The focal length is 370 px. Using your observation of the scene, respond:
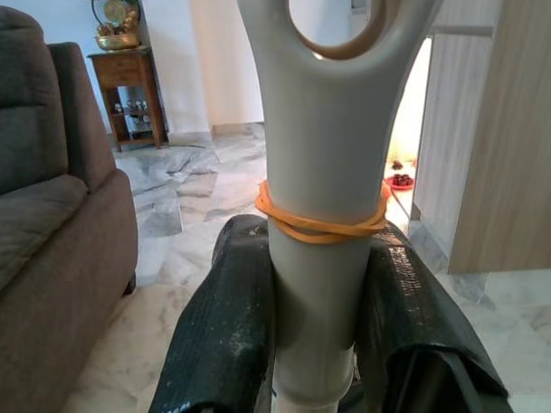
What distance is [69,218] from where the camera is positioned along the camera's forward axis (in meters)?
0.943

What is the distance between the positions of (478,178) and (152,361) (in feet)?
3.678

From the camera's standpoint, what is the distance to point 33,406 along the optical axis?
836 millimetres

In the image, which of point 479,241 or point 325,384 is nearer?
point 325,384

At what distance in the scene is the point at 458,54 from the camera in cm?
115.1

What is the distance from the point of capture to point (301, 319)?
0.076 meters

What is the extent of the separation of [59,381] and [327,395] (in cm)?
101.5

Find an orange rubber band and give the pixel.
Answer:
(318,223)

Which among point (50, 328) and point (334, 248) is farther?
point (50, 328)

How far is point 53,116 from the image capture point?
3.091 ft

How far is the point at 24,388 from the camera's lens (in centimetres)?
82.6

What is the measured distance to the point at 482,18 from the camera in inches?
39.70

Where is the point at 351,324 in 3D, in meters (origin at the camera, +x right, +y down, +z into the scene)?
(0.017, 0.026, 0.081)

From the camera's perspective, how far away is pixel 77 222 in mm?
954

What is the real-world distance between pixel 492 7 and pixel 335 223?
118.9 cm

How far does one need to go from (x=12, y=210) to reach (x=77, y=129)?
0.285 metres

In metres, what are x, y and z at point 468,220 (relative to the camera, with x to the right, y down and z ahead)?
(0.633, 0.047, 1.195)

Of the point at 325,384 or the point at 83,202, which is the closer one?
the point at 325,384
